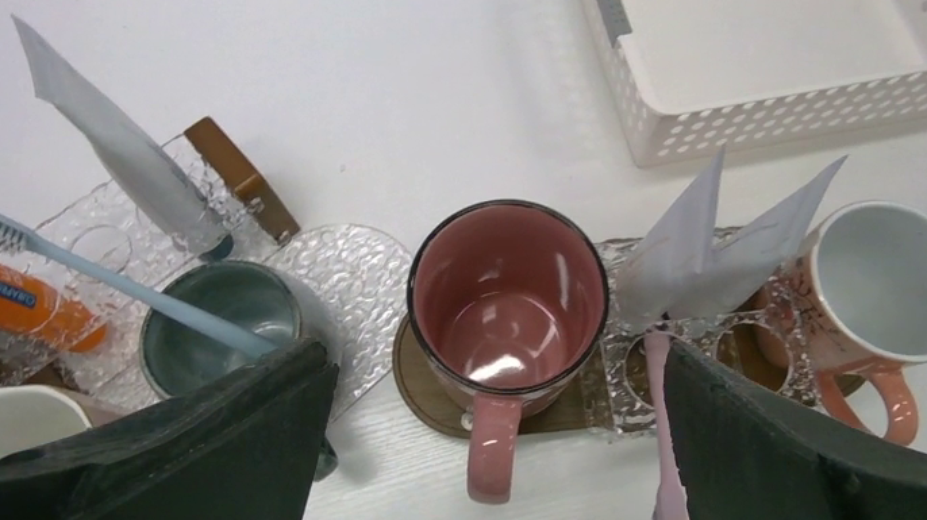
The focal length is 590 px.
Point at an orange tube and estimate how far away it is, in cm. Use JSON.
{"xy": [7, 301], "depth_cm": 29.4}
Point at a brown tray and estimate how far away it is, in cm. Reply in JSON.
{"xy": [422, 405], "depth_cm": 35.0}
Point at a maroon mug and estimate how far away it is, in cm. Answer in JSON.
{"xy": [507, 291], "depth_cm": 35.8}
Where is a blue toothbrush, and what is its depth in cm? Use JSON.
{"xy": [95, 270], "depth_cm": 26.8}
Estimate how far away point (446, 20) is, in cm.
47.7
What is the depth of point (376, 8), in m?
0.478
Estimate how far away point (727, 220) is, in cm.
42.5
